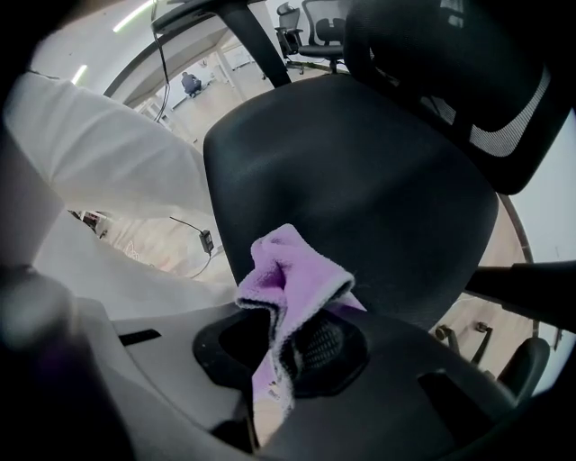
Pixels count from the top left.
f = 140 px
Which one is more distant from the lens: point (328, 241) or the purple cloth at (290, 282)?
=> point (328, 241)
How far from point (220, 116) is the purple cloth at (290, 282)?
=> 76.9 inches
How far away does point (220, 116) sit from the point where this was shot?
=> 48.9 inches
